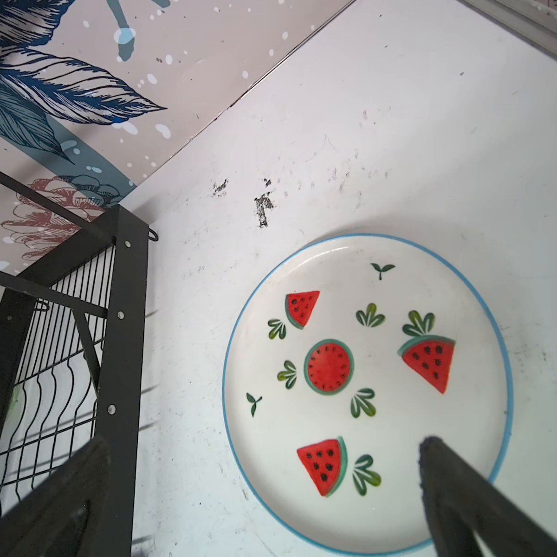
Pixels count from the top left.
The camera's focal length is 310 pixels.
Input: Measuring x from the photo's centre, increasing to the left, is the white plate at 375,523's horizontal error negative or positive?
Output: negative
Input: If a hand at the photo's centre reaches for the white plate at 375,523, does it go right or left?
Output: right
